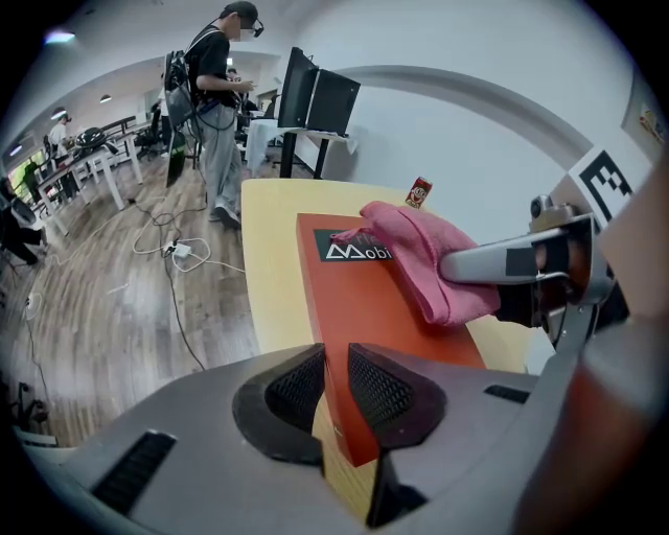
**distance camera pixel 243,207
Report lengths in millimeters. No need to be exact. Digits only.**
243

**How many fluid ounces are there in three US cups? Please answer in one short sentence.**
There are 24 US fluid ounces in three US cups.

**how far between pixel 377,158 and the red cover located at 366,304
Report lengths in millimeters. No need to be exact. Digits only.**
1564

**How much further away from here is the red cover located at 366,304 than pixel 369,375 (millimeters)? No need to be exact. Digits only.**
58

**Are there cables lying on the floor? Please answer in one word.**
Yes

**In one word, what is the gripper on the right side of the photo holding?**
Cloth

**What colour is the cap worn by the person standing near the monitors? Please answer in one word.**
Black

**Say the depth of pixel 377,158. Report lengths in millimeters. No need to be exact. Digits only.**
1259

